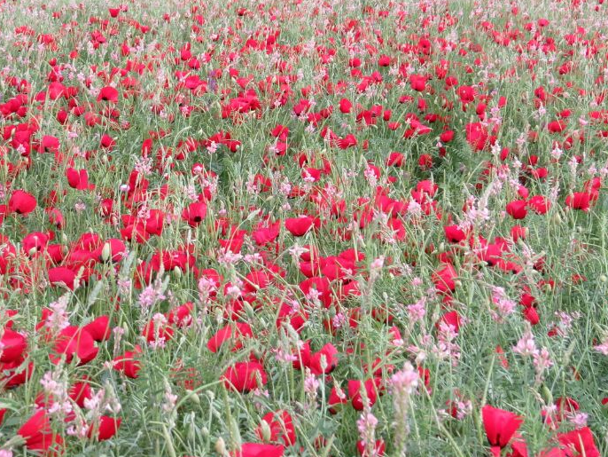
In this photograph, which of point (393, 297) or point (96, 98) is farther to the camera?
point (96, 98)

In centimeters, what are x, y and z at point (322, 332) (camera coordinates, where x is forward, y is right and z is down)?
(227, 5, 29)

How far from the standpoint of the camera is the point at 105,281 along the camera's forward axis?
94.0 inches

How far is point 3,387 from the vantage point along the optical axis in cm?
178

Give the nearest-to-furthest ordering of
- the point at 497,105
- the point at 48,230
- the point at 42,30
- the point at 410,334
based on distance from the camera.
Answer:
the point at 410,334, the point at 48,230, the point at 497,105, the point at 42,30

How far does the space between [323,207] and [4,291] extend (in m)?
1.28

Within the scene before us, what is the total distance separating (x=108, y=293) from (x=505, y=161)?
7.17ft

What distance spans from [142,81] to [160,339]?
3197 mm

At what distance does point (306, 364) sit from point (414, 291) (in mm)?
656

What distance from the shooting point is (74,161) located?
370 cm

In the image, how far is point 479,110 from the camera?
4824 mm

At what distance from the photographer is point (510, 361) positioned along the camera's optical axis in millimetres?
2221

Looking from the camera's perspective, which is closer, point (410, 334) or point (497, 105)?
point (410, 334)

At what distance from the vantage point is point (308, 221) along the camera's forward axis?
244 centimetres

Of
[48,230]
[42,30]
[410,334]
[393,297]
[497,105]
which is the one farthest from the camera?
[42,30]

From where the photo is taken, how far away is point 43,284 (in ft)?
7.90

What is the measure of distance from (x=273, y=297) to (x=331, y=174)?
1.28 metres

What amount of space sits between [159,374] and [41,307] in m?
0.56

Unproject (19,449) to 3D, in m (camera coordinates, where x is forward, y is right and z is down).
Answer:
(1.76, -0.62, 0.48)

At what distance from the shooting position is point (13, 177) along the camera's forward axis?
3.59 meters

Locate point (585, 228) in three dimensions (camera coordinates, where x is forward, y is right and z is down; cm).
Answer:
(304, 104, 0)

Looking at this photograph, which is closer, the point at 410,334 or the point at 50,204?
the point at 410,334

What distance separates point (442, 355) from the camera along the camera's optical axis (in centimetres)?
165
